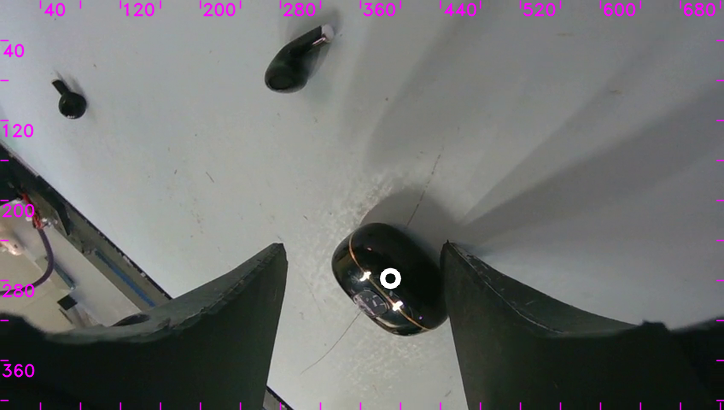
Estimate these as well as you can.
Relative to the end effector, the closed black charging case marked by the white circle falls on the right.
